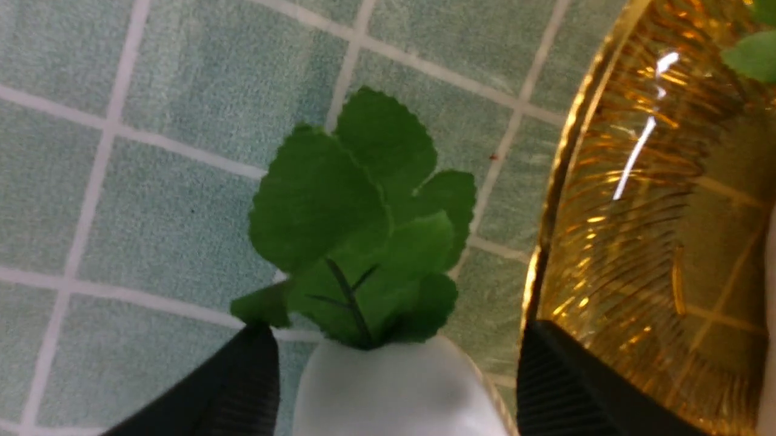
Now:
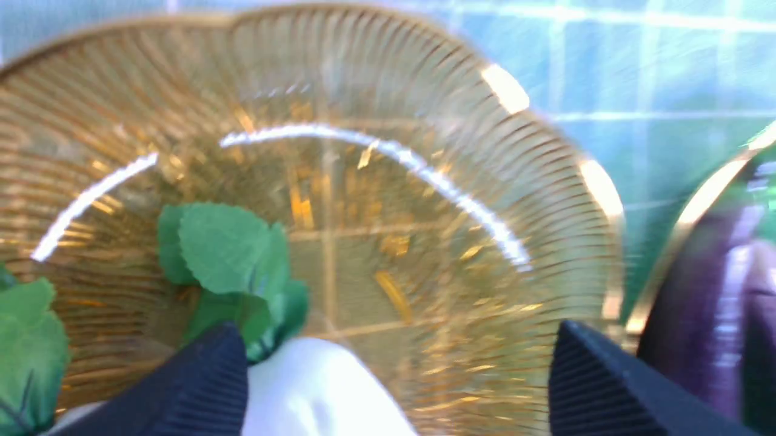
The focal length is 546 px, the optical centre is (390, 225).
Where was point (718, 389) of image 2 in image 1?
out of view
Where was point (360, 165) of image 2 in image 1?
out of view
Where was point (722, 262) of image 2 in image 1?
out of view
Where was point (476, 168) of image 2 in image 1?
out of view
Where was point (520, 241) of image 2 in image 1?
out of view
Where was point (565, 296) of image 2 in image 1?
out of view
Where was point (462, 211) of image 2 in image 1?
out of view
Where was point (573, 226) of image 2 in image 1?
out of view
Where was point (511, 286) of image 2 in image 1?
out of view
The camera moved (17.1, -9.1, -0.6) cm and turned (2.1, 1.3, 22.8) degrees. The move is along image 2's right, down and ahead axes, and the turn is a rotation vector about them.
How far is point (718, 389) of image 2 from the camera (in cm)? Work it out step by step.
Match in image 1: out of view, so can't triangulate
Depth ~ 23.5 cm
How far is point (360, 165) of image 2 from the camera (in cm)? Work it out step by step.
Match in image 1: out of view, so can't triangulate
Depth ~ 19.3 cm
